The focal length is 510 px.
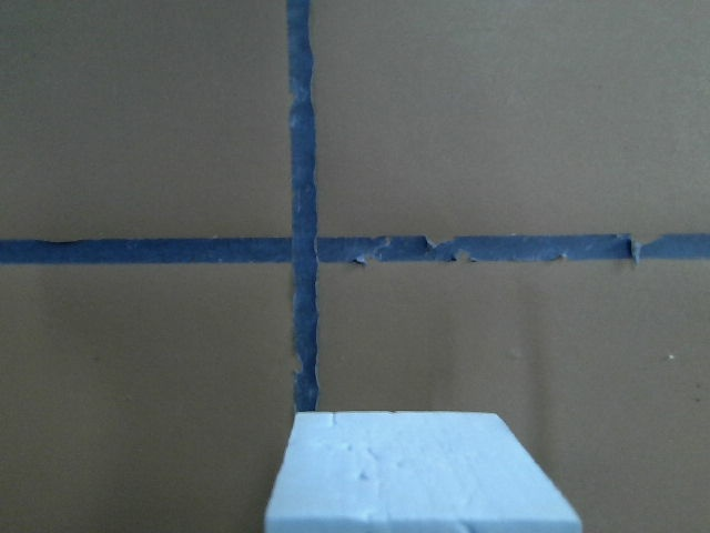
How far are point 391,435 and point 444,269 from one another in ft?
0.259

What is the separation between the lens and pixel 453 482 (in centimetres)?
11.7

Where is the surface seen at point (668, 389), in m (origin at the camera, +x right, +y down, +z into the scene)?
(0.119, 0.047, 0.195)

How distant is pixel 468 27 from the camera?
0.657 feet

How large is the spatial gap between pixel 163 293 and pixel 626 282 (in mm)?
179

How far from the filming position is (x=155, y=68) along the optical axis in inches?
7.97

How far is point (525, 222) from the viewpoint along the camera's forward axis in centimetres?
19.8

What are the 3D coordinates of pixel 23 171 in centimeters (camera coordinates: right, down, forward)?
(-13.2, -3.7, 20.3)

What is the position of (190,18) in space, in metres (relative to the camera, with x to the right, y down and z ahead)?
(-0.066, -0.097, 0.202)

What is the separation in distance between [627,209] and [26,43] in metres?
0.245

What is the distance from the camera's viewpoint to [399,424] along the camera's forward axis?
0.145 m

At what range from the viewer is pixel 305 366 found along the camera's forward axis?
19.8 cm

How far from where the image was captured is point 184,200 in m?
0.201

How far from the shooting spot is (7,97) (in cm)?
20.3

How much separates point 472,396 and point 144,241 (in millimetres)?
141

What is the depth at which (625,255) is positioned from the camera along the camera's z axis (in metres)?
0.197

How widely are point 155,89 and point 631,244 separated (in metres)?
0.194

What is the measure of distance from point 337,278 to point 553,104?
10.7cm
